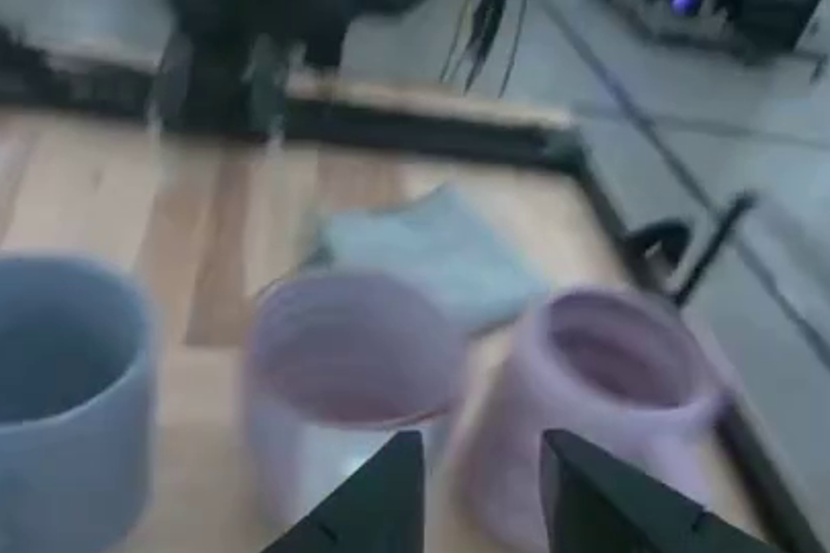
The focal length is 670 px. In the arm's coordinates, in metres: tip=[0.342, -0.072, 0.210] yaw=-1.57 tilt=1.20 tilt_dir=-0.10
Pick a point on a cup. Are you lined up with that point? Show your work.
Cup: pixel (9, 355)
Going straight down, the gripper lands: below the image
Offset right in the image ≈ -0.139 m
Offset up in the image ≈ 0.112 m
Image right, in the arm's axes = (cos(yaw), sin(yaw)) = (cos(-1.57), sin(-1.57)) = (0.001, -1.000)
Image up, in the arm's axes = (-sin(yaw), cos(yaw)) = (1.000, 0.001)
Move = offset right × image right + offset up × image up = -0.139 × (0.001, -1.000) + 0.112 × (1.000, 0.001) = (0.112, 0.139) m
Target = tip + move = (0.342, -0.072) + (0.112, 0.139) = (0.454, 0.067) m
Distance to move = √(0.112² + 0.139²) = 0.179 m
Lined up (within 0.02 m)? 0.179 ≥ 0.02, so no
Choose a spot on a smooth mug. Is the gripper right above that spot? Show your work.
Smooth mug: pixel (613, 347)
Going straight down, the gripper lands: below the image
Offset right in the image ≈ 0.100 m
Offset up in the image ≈ 0.145 m
Image right, in the arm's axes = (cos(yaw), sin(yaw)) = (cos(-1.57), sin(-1.57)) = (0.001, -1.000)
Image up, in the arm's axes = (-sin(yaw), cos(yaw)) = (1.000, 0.001)
Move = offset right × image right + offset up × image up = 0.100 × (0.001, -1.000) + 0.145 × (1.000, 0.001) = (0.145, -0.100) m
Target = tip + move = (0.342, -0.072) + (0.145, -0.100) = (0.487, -0.172) m
Distance to move = √(0.145² + (-0.100)²) = 0.176 m
Lined up (within 0.02 m)? 0.176 ≥ 0.02, so no
